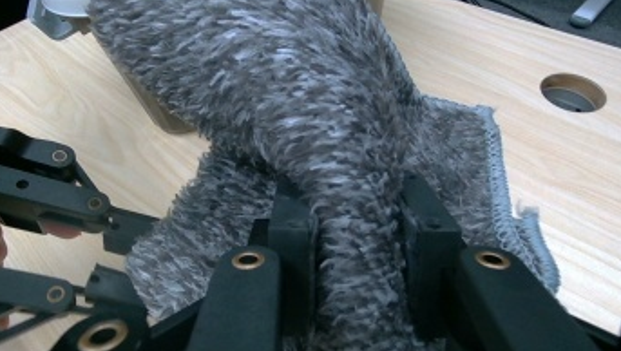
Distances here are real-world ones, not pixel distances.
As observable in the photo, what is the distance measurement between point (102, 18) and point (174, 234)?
0.06 meters

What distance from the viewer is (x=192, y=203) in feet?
0.36

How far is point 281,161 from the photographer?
0.279ft

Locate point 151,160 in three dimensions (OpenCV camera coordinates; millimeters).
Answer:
(-127, -12, 314)

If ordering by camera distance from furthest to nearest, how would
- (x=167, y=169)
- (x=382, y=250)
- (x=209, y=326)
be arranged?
1. (x=167, y=169)
2. (x=382, y=250)
3. (x=209, y=326)

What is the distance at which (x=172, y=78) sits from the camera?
88 mm

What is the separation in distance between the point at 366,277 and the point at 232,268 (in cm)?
2.7

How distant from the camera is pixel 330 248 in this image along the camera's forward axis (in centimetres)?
8.0

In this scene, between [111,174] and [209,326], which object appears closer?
[209,326]

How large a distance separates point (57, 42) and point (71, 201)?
1.255ft

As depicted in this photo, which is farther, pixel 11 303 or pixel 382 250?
pixel 11 303

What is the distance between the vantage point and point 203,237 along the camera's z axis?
0.10m

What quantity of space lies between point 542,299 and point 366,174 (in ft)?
0.12

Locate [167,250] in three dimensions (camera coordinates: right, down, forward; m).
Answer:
(-0.039, 0.020, 0.107)

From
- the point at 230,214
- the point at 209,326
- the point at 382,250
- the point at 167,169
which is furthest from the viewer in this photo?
the point at 167,169

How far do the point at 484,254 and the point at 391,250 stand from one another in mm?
18

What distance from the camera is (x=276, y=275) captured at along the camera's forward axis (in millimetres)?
66

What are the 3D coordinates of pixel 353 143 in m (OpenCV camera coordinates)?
(0.009, -0.007, 0.082)

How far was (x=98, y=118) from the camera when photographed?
0.35 metres

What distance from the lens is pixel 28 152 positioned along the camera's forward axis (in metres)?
0.14

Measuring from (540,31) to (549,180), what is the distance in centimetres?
19.0

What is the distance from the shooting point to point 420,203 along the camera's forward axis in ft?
0.28

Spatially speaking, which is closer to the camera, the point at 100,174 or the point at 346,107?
the point at 346,107
